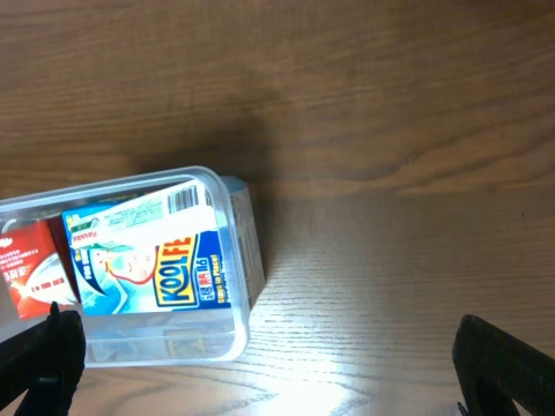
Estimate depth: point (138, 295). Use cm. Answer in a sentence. It's 33.3 centimetres away.
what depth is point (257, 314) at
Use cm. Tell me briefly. Roughly 34.8 centimetres.
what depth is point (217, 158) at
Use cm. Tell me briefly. Around 33.5 centimetres.
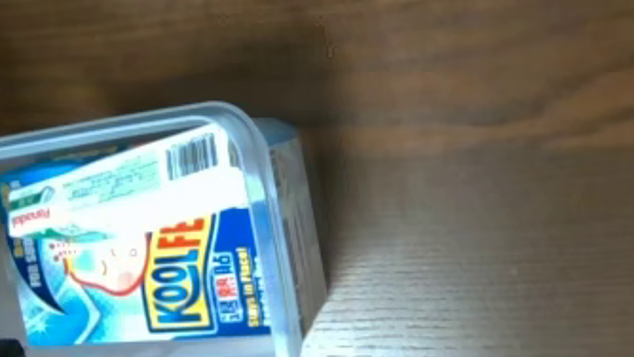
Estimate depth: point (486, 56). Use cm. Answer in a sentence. It's 30.2 centimetres away.
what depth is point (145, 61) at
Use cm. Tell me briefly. Roughly 34.9 centimetres.
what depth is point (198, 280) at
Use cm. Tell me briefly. Around 32.1 centimetres.
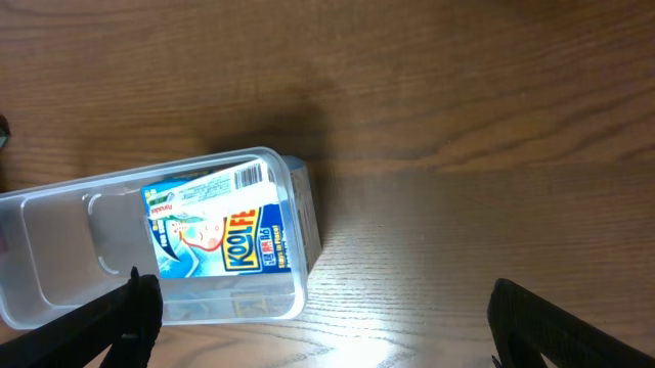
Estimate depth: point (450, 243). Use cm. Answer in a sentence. It's 31.0 centimetres away.
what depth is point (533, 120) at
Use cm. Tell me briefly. Roughly 28.1 centimetres.
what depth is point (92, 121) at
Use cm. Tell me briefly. Around 38.6 centimetres.
